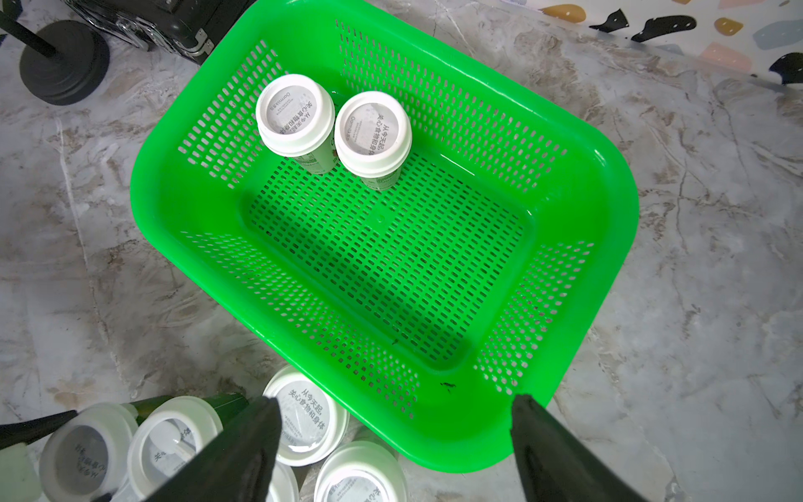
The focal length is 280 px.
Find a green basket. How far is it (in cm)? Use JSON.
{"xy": [428, 291], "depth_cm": 29.8}
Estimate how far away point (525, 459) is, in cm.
8.6
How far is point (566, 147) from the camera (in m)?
0.230
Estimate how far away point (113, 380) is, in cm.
31.4
